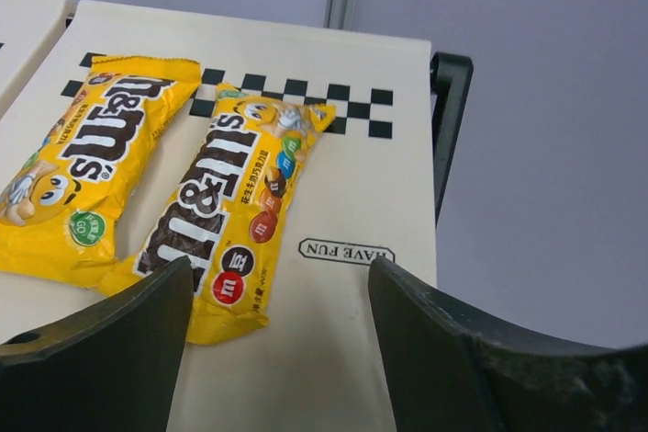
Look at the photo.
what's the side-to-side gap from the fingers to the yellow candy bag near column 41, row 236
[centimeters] 9.1 centimeters to the left.
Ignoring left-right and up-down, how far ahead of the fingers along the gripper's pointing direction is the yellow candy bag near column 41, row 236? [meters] 0.009 meters.
